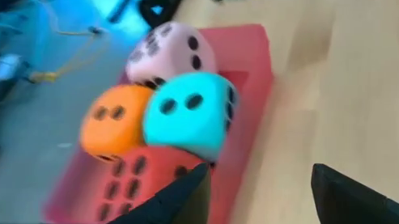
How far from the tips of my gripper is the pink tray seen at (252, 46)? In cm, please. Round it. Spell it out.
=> Twenty-three centimetres
